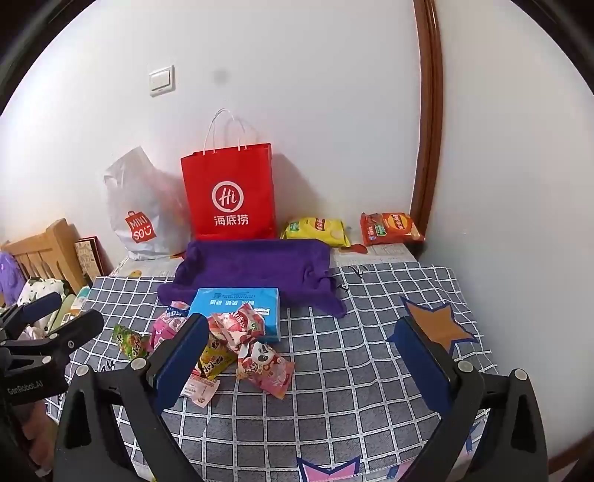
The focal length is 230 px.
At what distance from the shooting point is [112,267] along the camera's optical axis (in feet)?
2.522

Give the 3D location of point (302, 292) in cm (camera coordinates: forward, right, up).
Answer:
(42.3, 0.1, -7.6)

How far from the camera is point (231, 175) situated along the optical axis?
51.6cm

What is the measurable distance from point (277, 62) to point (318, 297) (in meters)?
0.603

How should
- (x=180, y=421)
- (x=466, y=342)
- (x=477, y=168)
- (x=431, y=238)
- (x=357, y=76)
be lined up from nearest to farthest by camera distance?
(x=180, y=421) → (x=466, y=342) → (x=477, y=168) → (x=357, y=76) → (x=431, y=238)

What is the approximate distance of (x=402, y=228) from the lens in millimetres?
641

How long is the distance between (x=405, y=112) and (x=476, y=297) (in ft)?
1.832

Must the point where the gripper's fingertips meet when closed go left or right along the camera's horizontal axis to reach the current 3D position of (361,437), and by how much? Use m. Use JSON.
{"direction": "right", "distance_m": 0.077}

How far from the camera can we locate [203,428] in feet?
0.735

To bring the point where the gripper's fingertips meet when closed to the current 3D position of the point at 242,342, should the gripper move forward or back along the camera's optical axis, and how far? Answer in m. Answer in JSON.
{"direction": "forward", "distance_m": 0.164}

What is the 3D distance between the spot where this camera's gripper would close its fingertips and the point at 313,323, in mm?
289

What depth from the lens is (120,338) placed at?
28.7 cm

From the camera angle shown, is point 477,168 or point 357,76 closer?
point 477,168

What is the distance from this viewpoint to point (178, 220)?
0.569 meters

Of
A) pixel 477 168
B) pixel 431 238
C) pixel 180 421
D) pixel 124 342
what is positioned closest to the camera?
pixel 180 421

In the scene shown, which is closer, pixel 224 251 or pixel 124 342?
pixel 124 342

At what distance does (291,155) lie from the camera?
0.609 m

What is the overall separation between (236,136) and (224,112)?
84mm

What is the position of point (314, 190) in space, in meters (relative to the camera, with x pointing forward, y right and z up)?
(0.670, 0.038, 0.184)

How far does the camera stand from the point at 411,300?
438mm

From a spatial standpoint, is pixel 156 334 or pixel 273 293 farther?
pixel 273 293

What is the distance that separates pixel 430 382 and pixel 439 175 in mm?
690

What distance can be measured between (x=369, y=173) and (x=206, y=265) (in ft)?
1.764

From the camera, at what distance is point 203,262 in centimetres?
55.3

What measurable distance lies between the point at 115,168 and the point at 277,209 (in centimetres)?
48.8

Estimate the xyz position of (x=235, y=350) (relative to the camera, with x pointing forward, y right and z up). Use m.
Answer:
(0.308, -0.097, -0.145)

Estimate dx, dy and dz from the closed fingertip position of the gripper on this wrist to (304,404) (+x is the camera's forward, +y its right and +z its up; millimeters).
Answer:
(138, 3, -174)
